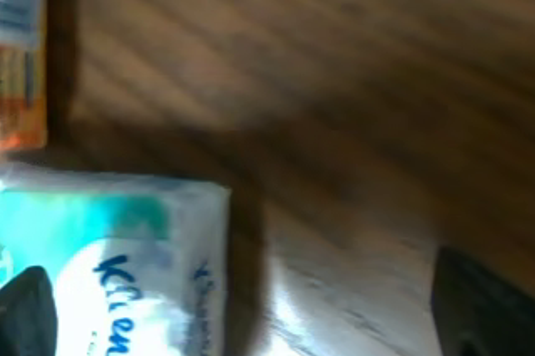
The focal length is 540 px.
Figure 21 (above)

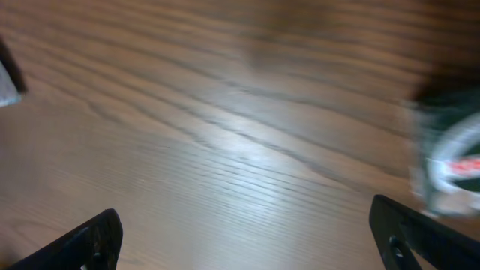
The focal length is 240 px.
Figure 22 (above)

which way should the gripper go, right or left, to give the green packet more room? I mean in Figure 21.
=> Right.
